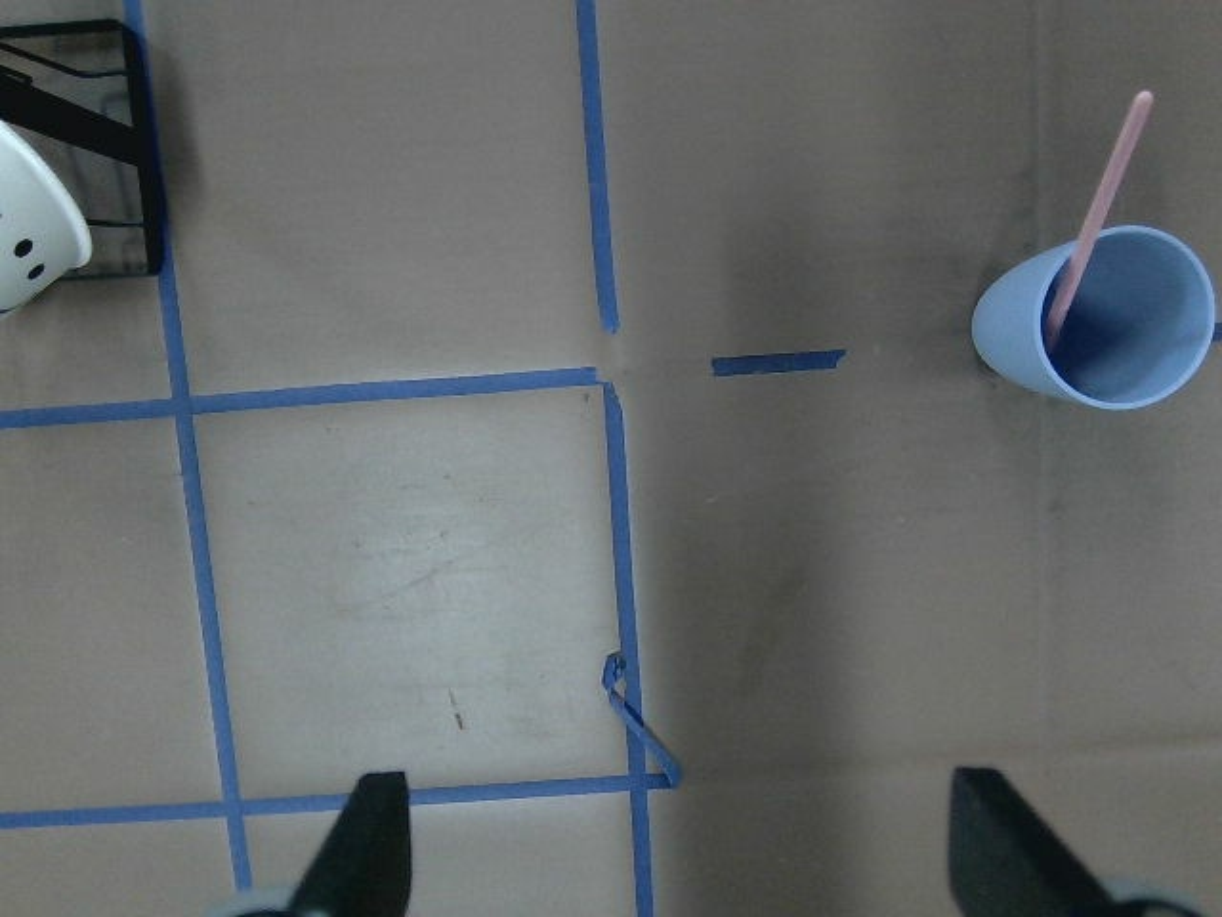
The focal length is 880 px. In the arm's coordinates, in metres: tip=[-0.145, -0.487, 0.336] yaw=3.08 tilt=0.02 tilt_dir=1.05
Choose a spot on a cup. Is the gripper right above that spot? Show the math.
Cup: at (1138, 325)
Spot straight below the gripper: (643, 490)
Error right in the image ≈ 0.237 m
Error up in the image ≈ 0.089 m
Image right, in the arm's axes = (cos(yaw), sin(yaw)) = (cos(3.08), sin(3.08)) = (-0.998, 0.062)
Image up, in the arm's axes = (-sin(yaw), cos(yaw)) = (-0.062, -0.998)
Move = error right * image right + error up * image up = 0.237 * (-0.998, 0.062) + 0.089 * (-0.062, -0.998) = (-0.242, -0.074) m
Target = tip + move = (-0.145, -0.487) + (-0.242, -0.074) = (-0.387, -0.561) m
Distance to move = sqrt((-0.242)^2 + (-0.074)^2) = 0.253 m
Lined up (within 0.02 m)? 0.253 >= 0.02, so no
